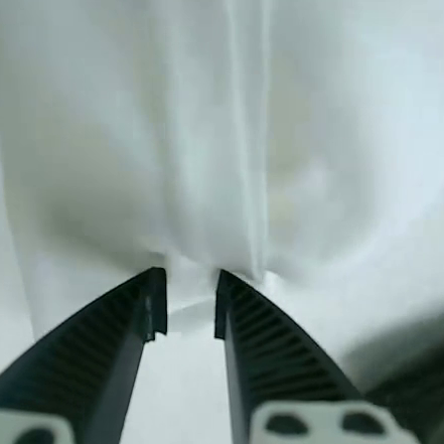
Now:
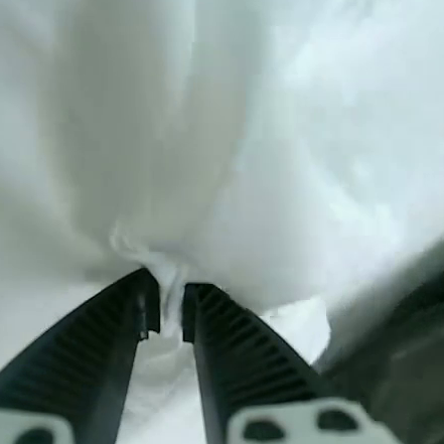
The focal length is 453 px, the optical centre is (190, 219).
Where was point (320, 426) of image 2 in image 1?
on the gripper
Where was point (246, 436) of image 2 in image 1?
on the gripper
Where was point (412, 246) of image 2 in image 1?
out of view
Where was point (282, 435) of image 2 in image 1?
on the gripper
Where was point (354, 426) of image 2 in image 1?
on the gripper
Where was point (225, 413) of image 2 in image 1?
on the gripper
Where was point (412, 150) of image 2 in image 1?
out of view
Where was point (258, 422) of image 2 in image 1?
on the gripper
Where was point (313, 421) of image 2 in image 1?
on the gripper
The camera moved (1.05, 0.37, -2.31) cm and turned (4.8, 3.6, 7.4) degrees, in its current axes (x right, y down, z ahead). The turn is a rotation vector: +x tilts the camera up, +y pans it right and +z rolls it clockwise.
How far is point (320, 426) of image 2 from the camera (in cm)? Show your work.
Match in image 1: it moves with the camera, so can't triangulate
Depth ≈ 7.4 cm
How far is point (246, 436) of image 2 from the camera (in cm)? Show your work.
Match in image 1: it moves with the camera, so can't triangulate
Depth ≈ 7.3 cm
